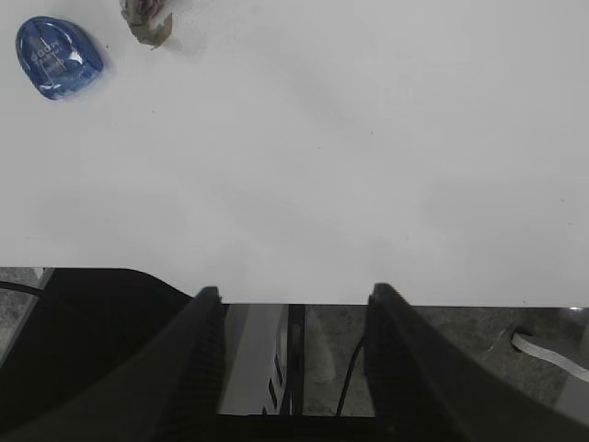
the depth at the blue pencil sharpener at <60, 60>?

9.6 inches

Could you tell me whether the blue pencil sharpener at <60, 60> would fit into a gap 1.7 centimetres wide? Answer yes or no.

no

